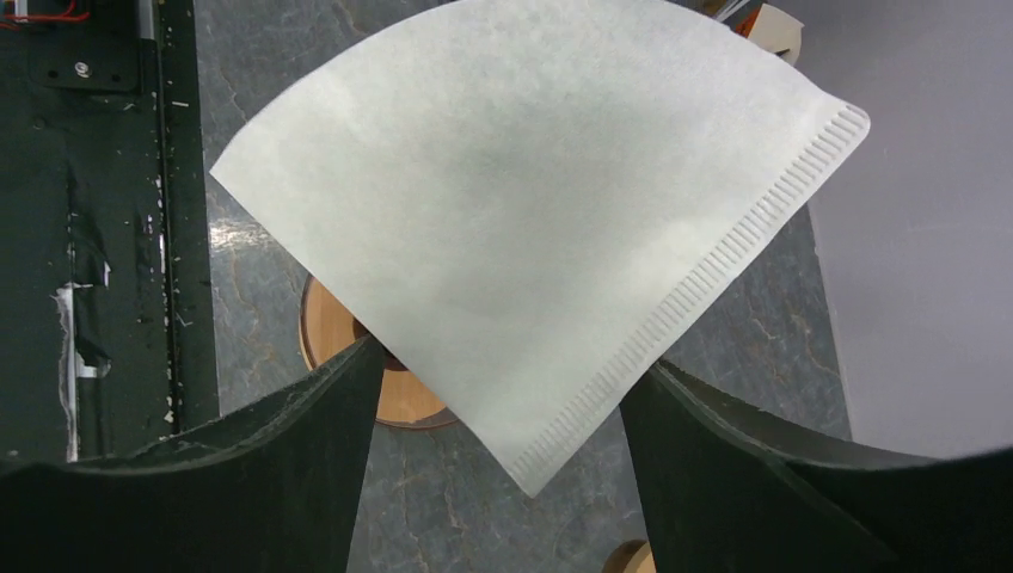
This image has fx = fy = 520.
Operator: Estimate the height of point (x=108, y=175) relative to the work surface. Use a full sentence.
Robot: Point (x=108, y=175) is 0.0 in above the work surface.
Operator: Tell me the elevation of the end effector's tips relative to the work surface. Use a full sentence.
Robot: The fingertips are 13.1 in off the work surface.
